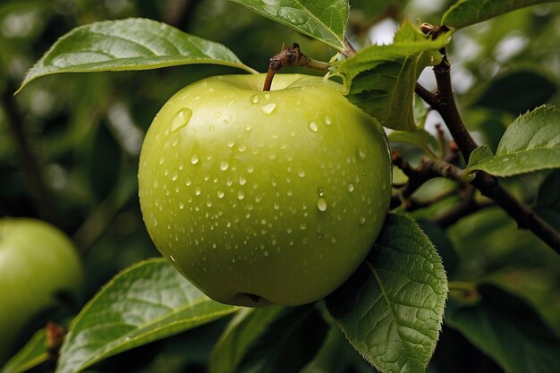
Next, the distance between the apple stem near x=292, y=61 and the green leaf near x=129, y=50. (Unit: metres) 0.063 m
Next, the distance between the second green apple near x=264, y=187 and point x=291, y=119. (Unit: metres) 0.022 m
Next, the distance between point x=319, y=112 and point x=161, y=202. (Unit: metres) 0.055 m
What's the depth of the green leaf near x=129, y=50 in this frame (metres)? 0.332 m from the camera.
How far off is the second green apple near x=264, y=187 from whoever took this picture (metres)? It's about 0.282 m away.
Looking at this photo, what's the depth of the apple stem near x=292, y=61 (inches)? 11.9 in.
